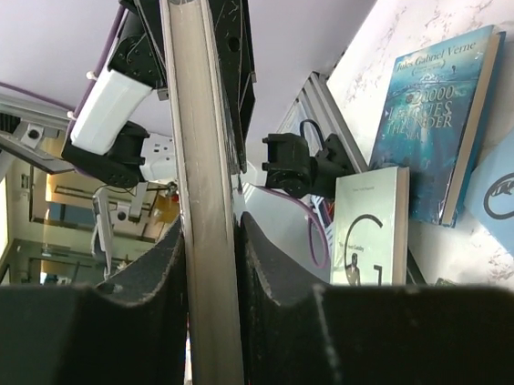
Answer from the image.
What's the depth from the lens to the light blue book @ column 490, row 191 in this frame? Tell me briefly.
I'd estimate 34.9 cm.
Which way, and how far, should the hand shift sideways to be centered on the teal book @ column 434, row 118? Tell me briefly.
About 25.1 cm to the right, I think.
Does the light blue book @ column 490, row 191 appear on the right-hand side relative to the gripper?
Yep.
